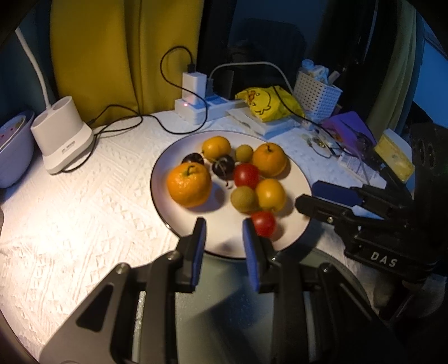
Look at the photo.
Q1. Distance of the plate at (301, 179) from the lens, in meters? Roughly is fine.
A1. approximately 0.20 m

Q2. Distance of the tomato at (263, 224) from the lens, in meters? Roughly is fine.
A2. approximately 0.15 m

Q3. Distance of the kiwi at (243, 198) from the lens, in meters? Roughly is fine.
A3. approximately 0.16 m

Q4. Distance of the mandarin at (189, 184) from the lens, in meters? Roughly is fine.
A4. approximately 0.15 m

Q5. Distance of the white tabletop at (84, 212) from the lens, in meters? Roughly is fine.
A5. approximately 0.14 m

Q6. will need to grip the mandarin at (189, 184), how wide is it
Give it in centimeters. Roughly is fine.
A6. approximately 4 cm

